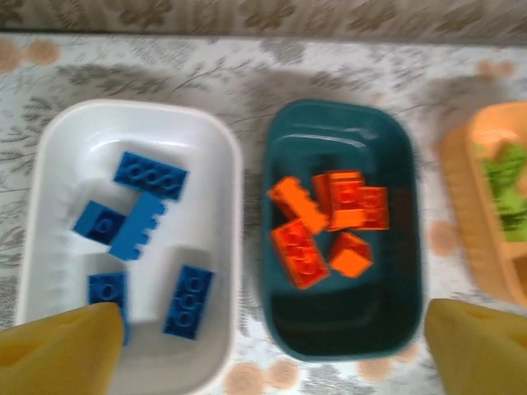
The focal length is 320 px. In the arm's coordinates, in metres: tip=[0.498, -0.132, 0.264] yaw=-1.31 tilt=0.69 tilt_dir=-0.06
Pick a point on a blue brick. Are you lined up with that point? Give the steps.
Blue brick: at (189, 302)
Where the gripper would land if it went straight down: (213, 280)
Offset right in the image ≈ -0.022 m
Offset up in the image ≈ -0.020 m
Image right, in the arm's axes = (cos(yaw), sin(yaw)) = (cos(-1.31), sin(-1.31)) = (0.258, -0.966)
Image up, in the arm's axes = (-sin(yaw), cos(yaw)) = (0.966, 0.258)
Move = offset right × image right + offset up × image up = -0.022 × (0.258, -0.966) + (-0.020) × (0.966, 0.258) = (-0.025, 0.016) m
New position = tip + move = (0.498, -0.132) + (-0.025, 0.016) = (0.473, -0.116) m
Distance to move = √((-0.025)² + 0.016²) = 0.030 m
Lined up (within 0.02 m)? 0.030 ≥ 0.02, so no
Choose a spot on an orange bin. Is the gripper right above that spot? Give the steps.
Orange bin: at (498, 261)
Where the gripper would land if it went straight down: (213, 280)
Offset right in the image ≈ 0.304 m
Offset up in the image ≈ 0.012 m
Image right, in the arm's axes = (cos(yaw), sin(yaw)) = (cos(-1.31), sin(-1.31)) = (0.258, -0.966)
Image up, in the arm's axes = (-sin(yaw), cos(yaw)) = (0.966, 0.258)
Move = offset right × image right + offset up × image up = 0.304 × (0.258, -0.966) + 0.012 × (0.966, 0.258) = (0.090, -0.291) m
New position = tip + move = (0.498, -0.132) + (0.090, -0.291) = (0.588, -0.423) m
Distance to move = √(0.090² + (-0.291)²) = 0.305 m
Lined up (within 0.02 m)? 0.305 ≥ 0.02, so no
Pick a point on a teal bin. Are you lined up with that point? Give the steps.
Teal bin: at (342, 318)
Where the gripper would land if it went straight down: (213, 280)
Offset right in the image ≈ 0.144 m
Offset up in the image ≈ -0.047 m
Image right, in the arm's axes = (cos(yaw), sin(yaw)) = (cos(-1.31), sin(-1.31)) = (0.258, -0.966)
Image up, in the arm's axes = (-sin(yaw), cos(yaw)) = (0.966, 0.258)
Move = offset right × image right + offset up × image up = 0.144 × (0.258, -0.966) + (-0.047) × (0.966, 0.258) = (-0.008, -0.151) m
New position = tip + move = (0.498, -0.132) + (-0.008, -0.151) = (0.490, -0.283) m
Distance to move = √((-0.008)² + (-0.151)²) = 0.151 m
Lined up (within 0.02 m)? 0.151 ≥ 0.02, so no
